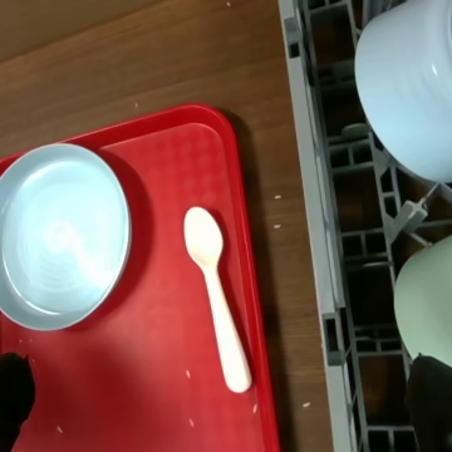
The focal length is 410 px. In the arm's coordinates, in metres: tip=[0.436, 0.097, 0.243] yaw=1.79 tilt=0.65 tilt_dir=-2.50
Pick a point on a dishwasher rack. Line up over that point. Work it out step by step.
Dishwasher rack: at (322, 251)
Spot straight below the gripper: (310, 315)
Error right in the picture ~ 0.017 m
Error up in the picture ~ 0.042 m
Picture right, in the arm's axes = (cos(yaw), sin(yaw)) = (cos(1.79), sin(1.79)) = (-0.217, 0.976)
Picture up, in the arm's axes = (-sin(yaw), cos(yaw)) = (-0.976, -0.217)
Move = error right * picture right + error up * picture up = 0.017 * (-0.217, 0.976) + 0.042 * (-0.976, -0.217) = (-0.045, 0.007) m
Goal = tip + move = (0.436, 0.097) + (-0.045, 0.007) = (0.391, 0.104) m
Length of the move = sqrt((-0.045)**2 + 0.007**2) = 0.046 m
Lined up already (within 0.02 m)? 0.046 >= 0.02, so no
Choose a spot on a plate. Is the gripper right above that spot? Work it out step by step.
Plate: at (54, 236)
Spot straight below the gripper: (310, 315)
Error right in the picture ~ -0.255 m
Error up in the picture ~ 0.073 m
Picture right, in the arm's axes = (cos(yaw), sin(yaw)) = (cos(1.79), sin(1.79)) = (-0.217, 0.976)
Picture up, in the arm's axes = (-sin(yaw), cos(yaw)) = (-0.976, -0.217)
Move = error right * picture right + error up * picture up = -0.255 * (-0.217, 0.976) + 0.073 * (-0.976, -0.217) = (-0.016, -0.265) m
Goal = tip + move = (0.436, 0.097) + (-0.016, -0.265) = (0.420, -0.168) m
Length of the move = sqrt((-0.016)**2 + (-0.265)**2) = 0.265 m
Lined up (within 0.02 m)? 0.265 >= 0.02, so no
